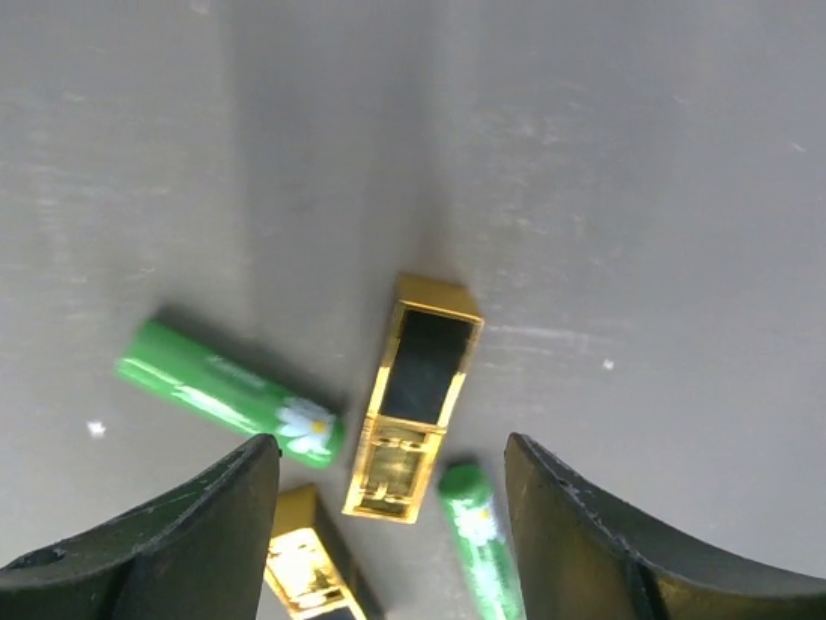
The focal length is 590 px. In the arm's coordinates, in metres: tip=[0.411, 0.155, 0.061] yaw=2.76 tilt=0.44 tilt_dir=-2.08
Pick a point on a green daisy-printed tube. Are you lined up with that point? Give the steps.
Green daisy-printed tube: pixel (163, 361)
Spot straight below the gripper: (387, 403)
Error right in the picture: about -0.064 m
Error up in the picture: about 0.011 m
Picture right, in the arm's axes = (cos(yaw), sin(yaw)) = (cos(2.76), sin(2.76)) = (-0.928, 0.372)
Picture up, in the arm's axes = (-sin(yaw), cos(yaw)) = (-0.372, -0.928)
Move = error right * picture right + error up * picture up = -0.064 * (-0.928, 0.372) + 0.011 * (-0.372, -0.928) = (0.055, -0.034) m
Goal = tip + move = (0.411, 0.155) + (0.055, -0.034) = (0.466, 0.121) m
Distance to move = sqrt(0.055^2 + (-0.034)^2) = 0.065 m
Lined up (within 0.02 m)? 0.065 >= 0.02, so no
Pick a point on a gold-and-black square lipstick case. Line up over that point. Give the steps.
Gold-and-black square lipstick case: pixel (438, 322)
Spot straight below the gripper: (387, 403)
Error right in the picture: about 0.014 m
Error up in the picture: about 0.025 m
Picture right, in the arm's axes = (cos(yaw), sin(yaw)) = (cos(2.76), sin(2.76)) = (-0.928, 0.372)
Picture up, in the arm's axes = (-sin(yaw), cos(yaw)) = (-0.372, -0.928)
Move = error right * picture right + error up * picture up = 0.014 * (-0.928, 0.372) + 0.025 * (-0.372, -0.928) = (-0.022, -0.018) m
Goal = tip + move = (0.411, 0.155) + (-0.022, -0.018) = (0.389, 0.137) m
Distance to move = sqrt((-0.022)^2 + (-0.018)^2) = 0.028 m
Already lined up (within 0.02 m)? 0.028 >= 0.02, so no
